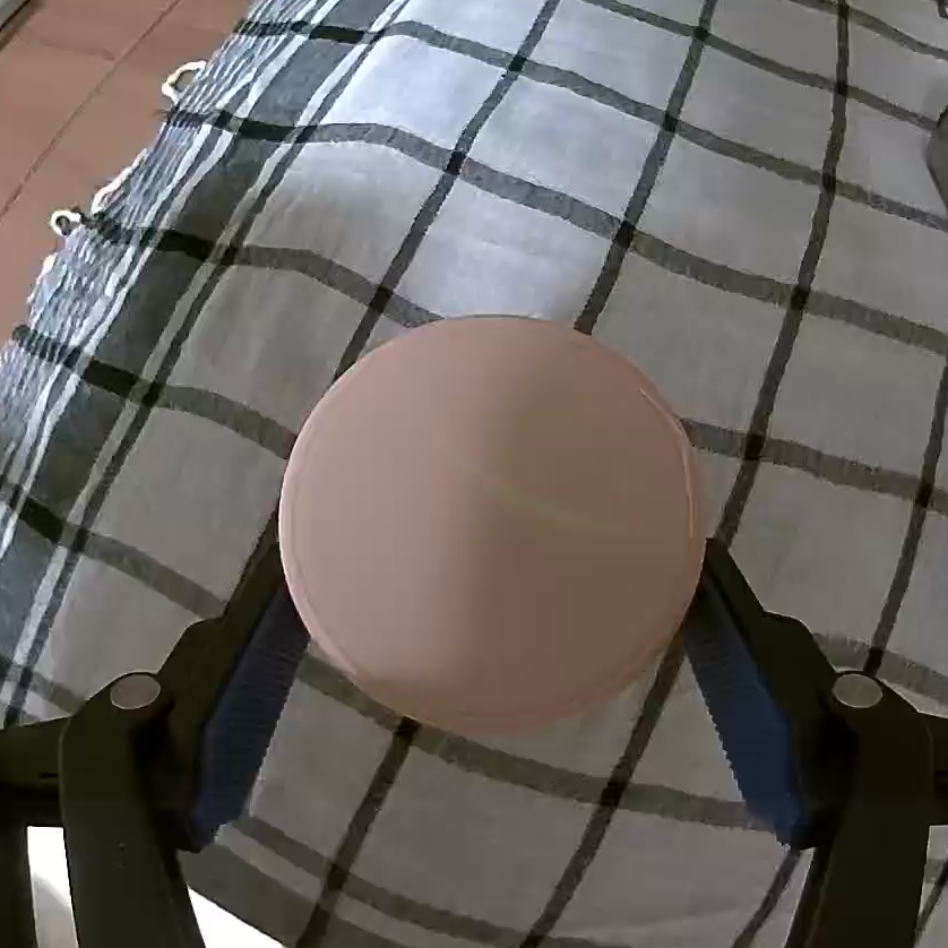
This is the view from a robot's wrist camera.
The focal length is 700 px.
- How far does the camera sit from the pink cup located at [492, 519]? Give it in inches.
- 3.5 inches
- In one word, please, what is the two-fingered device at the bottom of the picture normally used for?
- Gripping
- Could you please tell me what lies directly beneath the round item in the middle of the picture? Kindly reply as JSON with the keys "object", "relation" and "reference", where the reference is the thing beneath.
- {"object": "round pink item", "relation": "above", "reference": "checked fabric"}
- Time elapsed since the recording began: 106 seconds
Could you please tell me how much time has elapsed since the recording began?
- 106 seconds
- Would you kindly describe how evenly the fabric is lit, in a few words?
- Unevenly, brighter towards the top
- Set the gripper width for the pink cup located at [492, 519]: how wide is it? Give it in inches.
- 2.2 inches
